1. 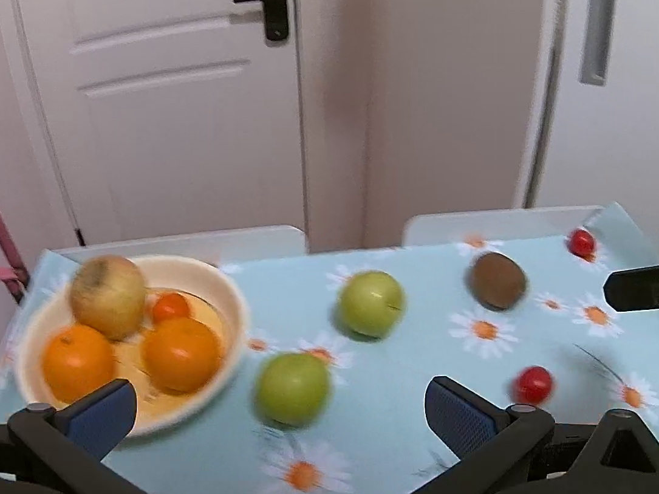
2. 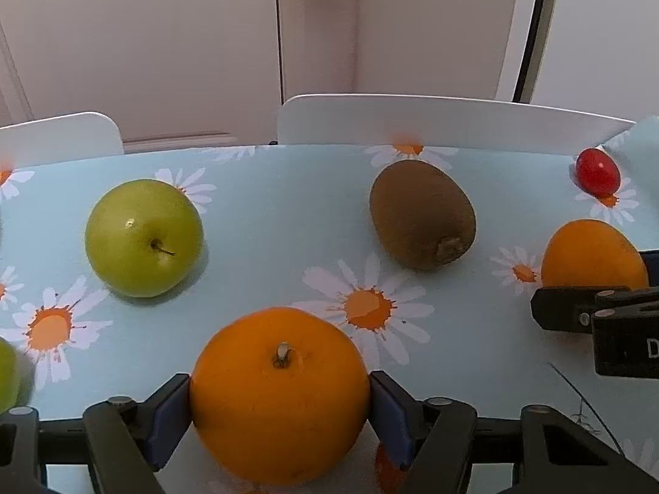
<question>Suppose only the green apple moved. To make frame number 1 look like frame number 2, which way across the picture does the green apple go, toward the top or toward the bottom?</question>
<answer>toward the top</answer>
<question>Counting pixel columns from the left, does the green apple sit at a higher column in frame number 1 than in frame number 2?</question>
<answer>yes</answer>
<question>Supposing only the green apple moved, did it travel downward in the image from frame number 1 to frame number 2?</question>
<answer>no</answer>
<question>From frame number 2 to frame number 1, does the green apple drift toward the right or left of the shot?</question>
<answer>right</answer>
